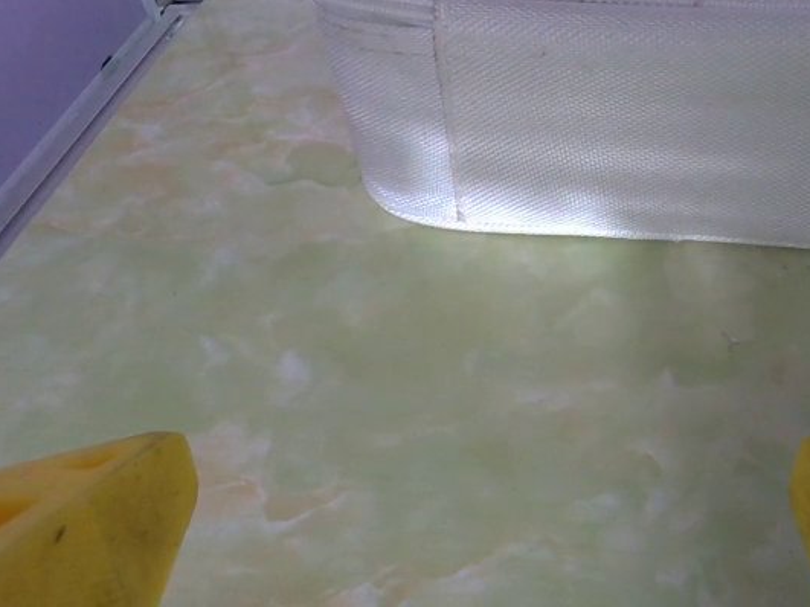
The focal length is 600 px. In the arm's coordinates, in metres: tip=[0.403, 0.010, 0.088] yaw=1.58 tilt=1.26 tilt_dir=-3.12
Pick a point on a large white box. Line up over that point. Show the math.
Large white box: at (675, 57)
Where the gripper would land: (508, 561)
Offset right in the image: about 0.049 m
Offset up in the image: about 0.101 m
Image right, in the arm's axes = (cos(yaw), sin(yaw)) = (cos(1.58), sin(1.58)) = (-0.009, 1.000)
Image up, in the arm's axes = (-sin(yaw), cos(yaw)) = (-1.000, -0.009)
Move = offset right * image right + offset up * image up = 0.049 * (-0.009, 1.000) + 0.101 * (-1.000, -0.009) = (-0.101, 0.048) m
Target = tip + move = (0.403, 0.010) + (-0.101, 0.048) = (0.302, 0.058) m
Distance to move = sqrt((-0.101)^2 + 0.048^2) = 0.112 m
Already lined up (within 0.02 m)? 0.112 >= 0.02, so no
